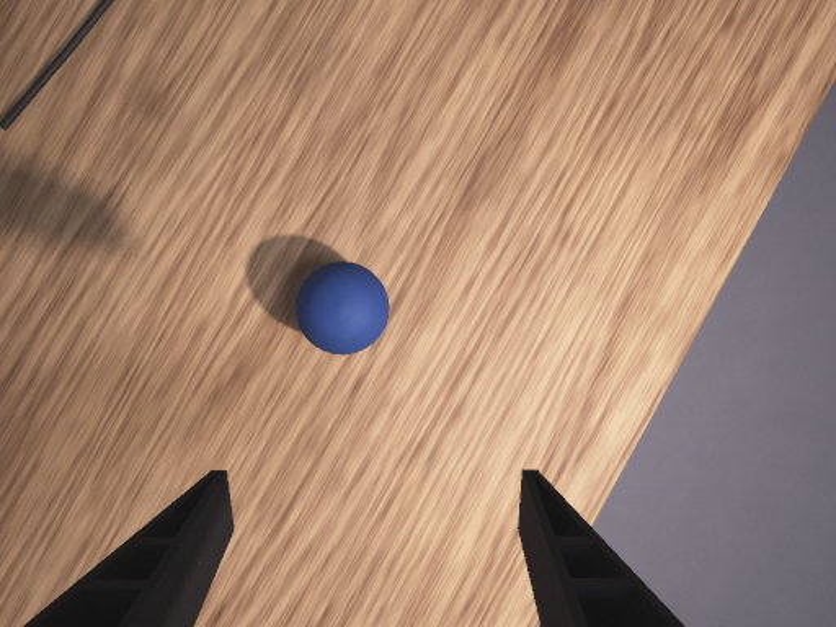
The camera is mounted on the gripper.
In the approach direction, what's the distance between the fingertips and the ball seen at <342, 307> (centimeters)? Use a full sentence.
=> In the gripper's forward direction, the gap from the tips to the ball seen at <342, 307> measures 11.2 centimeters.
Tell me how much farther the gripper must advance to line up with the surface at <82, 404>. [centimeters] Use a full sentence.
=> Along the tool axis, the surface at <82, 404> sits beyond the tool tip by 12.7 centimeters.
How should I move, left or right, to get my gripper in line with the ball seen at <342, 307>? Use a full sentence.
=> The lateral correction needed for the ball seen at <342, 307> is to the left.
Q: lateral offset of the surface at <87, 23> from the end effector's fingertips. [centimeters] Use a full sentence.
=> The off-center distance of the surface at <87, 23> from the gripper centerline is 14.4 centimeters to the left.
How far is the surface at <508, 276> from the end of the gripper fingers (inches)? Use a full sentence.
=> The surface at <508, 276> sits 6.9 inches from the gripper's fingertips.
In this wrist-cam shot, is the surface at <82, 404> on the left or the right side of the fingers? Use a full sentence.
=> To line up with the surface at <82, 404>, the gripper must shift left.
